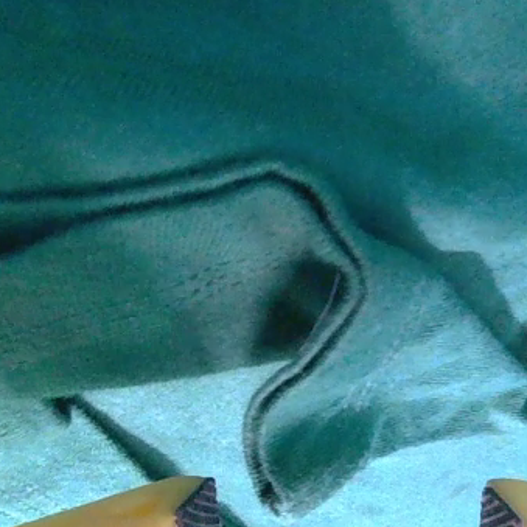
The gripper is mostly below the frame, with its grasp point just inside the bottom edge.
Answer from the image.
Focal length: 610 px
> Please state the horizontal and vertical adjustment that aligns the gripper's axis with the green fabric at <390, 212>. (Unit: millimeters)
Jog 7 mm to the right and 39 mm up.
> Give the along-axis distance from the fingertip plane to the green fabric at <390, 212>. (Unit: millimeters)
I'd say 25 mm.
